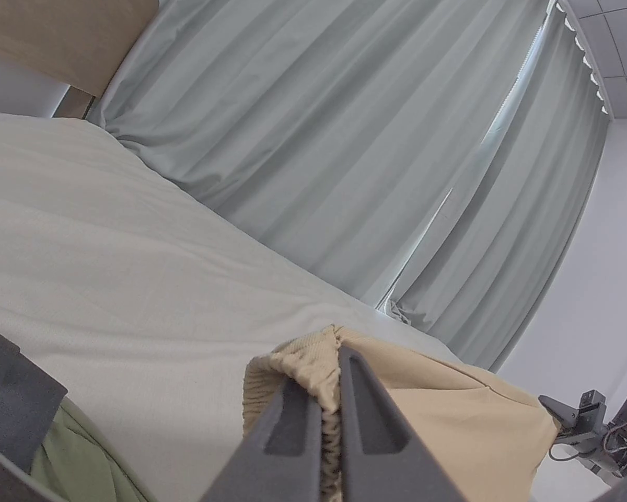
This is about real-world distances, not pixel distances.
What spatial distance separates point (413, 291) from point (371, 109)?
0.916 metres

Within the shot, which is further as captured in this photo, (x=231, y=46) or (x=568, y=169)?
(x=568, y=169)

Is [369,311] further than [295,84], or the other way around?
[369,311]

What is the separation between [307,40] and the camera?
2.670ft

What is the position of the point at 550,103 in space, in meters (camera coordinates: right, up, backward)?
(1.527, 0.887, -1.190)

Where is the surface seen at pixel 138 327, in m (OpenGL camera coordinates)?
(-0.177, -0.082, -0.248)

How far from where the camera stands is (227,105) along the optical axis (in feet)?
2.727

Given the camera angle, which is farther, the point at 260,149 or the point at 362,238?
the point at 362,238

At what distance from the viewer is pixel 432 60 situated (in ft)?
3.114

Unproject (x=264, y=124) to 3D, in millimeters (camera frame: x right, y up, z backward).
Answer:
(-177, 439, -874)

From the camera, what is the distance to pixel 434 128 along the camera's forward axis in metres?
1.064

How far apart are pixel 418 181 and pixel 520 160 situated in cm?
73.7

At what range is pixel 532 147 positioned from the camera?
123.8 centimetres

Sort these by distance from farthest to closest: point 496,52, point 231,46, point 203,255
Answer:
point 496,52
point 231,46
point 203,255

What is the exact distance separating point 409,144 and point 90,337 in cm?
118.3

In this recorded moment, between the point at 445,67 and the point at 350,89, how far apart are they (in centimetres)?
50.1

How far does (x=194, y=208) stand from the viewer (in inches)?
30.84

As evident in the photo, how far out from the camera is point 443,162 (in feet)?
3.719

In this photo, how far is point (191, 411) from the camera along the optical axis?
0.687 ft

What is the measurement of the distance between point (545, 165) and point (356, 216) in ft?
4.531

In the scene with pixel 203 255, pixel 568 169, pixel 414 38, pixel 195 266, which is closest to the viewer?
pixel 195 266

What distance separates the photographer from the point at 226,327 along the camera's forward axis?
36.7 cm

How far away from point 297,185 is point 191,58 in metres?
0.603
